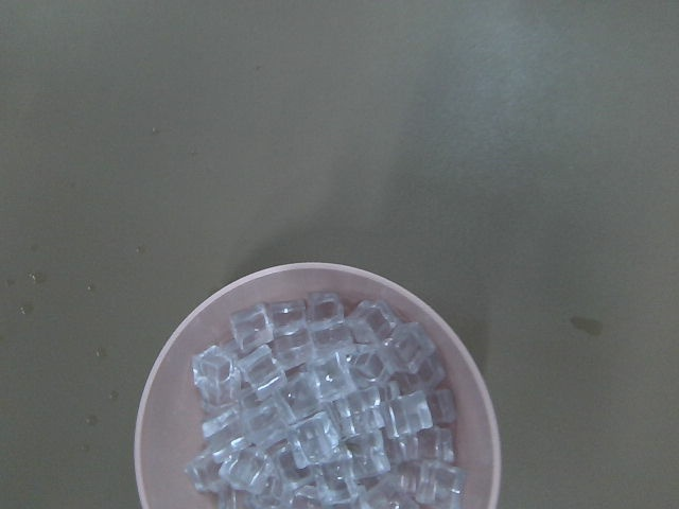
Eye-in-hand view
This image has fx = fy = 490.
Identify the one closer to the camera: the surface at (x=476, y=310) or the surface at (x=241, y=37).
surface at (x=476, y=310)
Estimate how far from the lens the surface at (x=521, y=361) is. Answer in centimetres. Just the number.
34.9
What is the distance between the camera and the surface at (x=532, y=120) (centimetres)? Just the number.
37.3
depth of the surface at (x=602, y=399)
Answer in centimetres. Just the number.
33.8
Compute the norm of the vector from the surface at (x=81, y=414) to the surface at (x=521, y=361). Answer in centimetres. Just the number.
33.8
